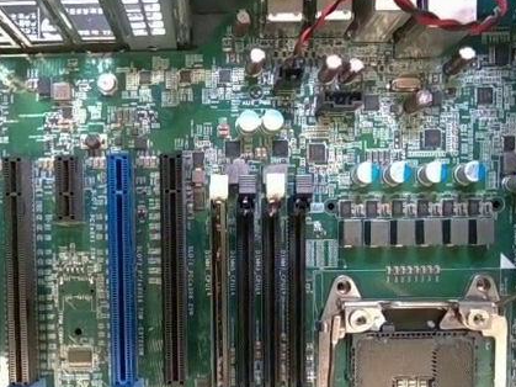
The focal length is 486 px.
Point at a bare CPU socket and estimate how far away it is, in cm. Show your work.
Location: (413, 384)
Opposite edges: (318, 382), (506, 381)
Apparent size = √((506 - 318)² + (382 - 381)²) = 188 px
Actual size ≈ 7.8 cm
Depth = focal length × actual size / apparent size = 486 × 7.8 / 188 = 20.2 cm
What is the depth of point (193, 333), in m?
0.20
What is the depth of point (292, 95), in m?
0.19
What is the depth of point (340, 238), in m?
0.20
